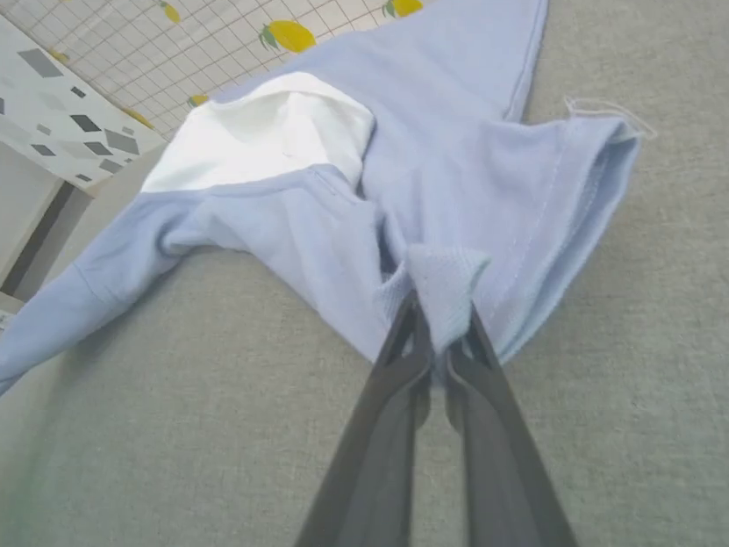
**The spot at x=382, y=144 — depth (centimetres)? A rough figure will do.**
25 centimeters.

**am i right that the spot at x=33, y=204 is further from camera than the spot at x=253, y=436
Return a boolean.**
True

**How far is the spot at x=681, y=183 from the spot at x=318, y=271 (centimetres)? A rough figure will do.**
16 centimeters.

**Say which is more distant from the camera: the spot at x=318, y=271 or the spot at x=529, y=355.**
The spot at x=318, y=271.

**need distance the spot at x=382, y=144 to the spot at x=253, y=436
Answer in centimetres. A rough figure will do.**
17 centimeters.

